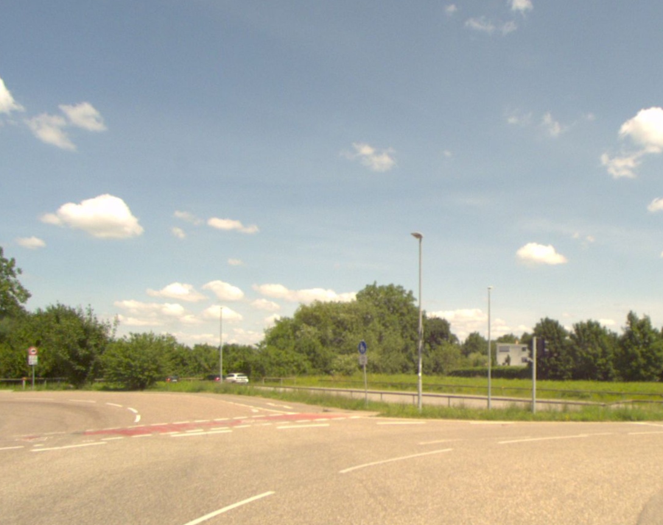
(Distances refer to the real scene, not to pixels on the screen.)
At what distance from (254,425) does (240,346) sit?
202 feet

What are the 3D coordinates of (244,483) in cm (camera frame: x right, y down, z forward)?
(-131, 339, 850)

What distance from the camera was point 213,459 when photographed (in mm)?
11198

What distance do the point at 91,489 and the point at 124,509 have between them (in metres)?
1.69

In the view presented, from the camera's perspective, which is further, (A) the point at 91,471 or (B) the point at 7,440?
(B) the point at 7,440

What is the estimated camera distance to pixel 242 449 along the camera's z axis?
486 inches

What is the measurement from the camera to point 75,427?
66.0 ft

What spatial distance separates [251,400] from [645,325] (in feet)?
188

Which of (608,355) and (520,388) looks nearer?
(520,388)

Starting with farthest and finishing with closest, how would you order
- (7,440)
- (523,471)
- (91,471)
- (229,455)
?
(7,440), (229,455), (91,471), (523,471)

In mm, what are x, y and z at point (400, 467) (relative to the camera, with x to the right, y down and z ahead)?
(1162, 3445, 8909)

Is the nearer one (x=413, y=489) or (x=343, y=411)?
(x=413, y=489)

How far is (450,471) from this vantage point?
8.18m

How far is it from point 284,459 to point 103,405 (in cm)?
2205

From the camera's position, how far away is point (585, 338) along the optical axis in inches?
2887

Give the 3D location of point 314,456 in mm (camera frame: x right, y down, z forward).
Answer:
(-320, 3858, 10887)

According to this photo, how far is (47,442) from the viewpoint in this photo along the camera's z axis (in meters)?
15.7

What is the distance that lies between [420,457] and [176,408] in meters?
19.0

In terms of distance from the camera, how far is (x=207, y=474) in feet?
31.4

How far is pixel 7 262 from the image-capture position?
65447 mm

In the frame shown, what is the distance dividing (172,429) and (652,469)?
14.1 meters

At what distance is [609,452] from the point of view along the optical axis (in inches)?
380

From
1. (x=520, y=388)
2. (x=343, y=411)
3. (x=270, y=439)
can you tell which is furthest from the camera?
(x=520, y=388)
